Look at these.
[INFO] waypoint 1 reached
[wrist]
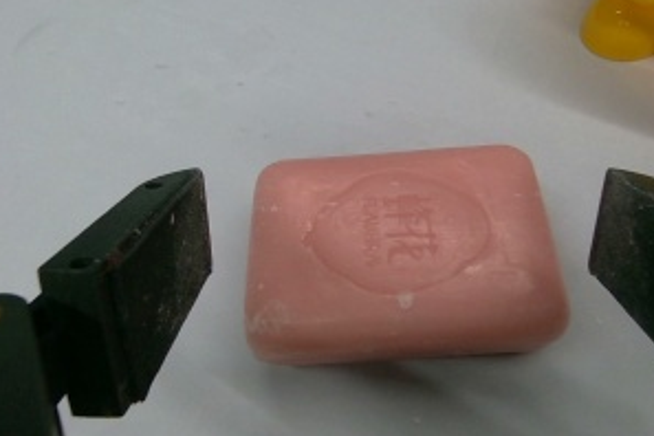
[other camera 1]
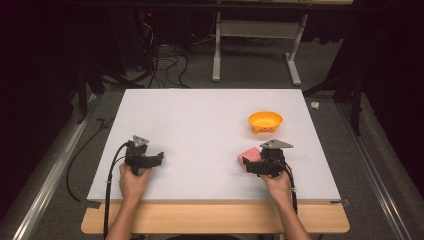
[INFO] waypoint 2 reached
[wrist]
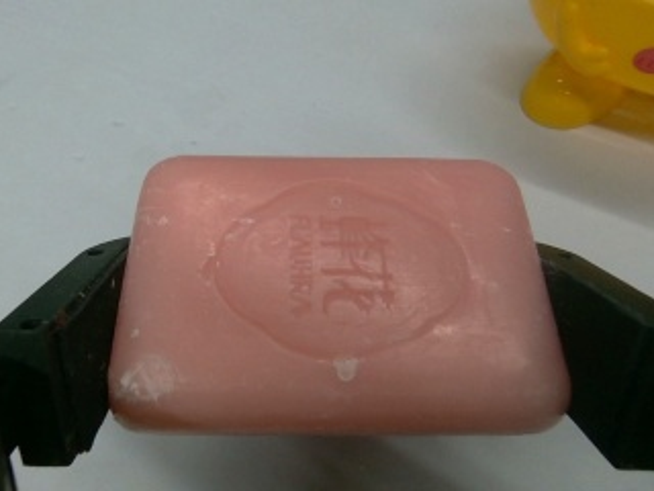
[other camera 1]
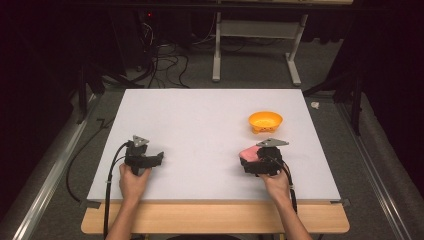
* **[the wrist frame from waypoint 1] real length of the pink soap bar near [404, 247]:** 7.5 cm
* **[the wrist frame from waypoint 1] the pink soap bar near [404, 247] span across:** 5.2 cm
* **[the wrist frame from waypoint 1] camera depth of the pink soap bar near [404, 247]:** 11.7 cm
